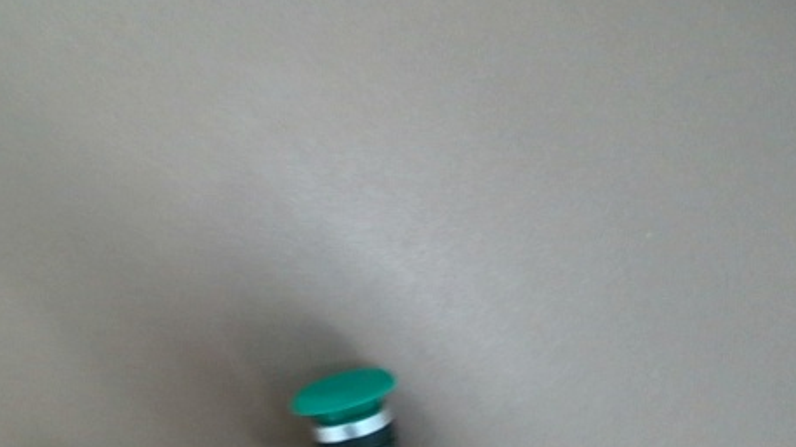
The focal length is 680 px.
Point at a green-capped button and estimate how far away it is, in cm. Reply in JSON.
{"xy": [341, 399], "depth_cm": 23.4}
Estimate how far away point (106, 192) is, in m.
0.264
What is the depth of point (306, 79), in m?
0.259
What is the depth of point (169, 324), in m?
0.266
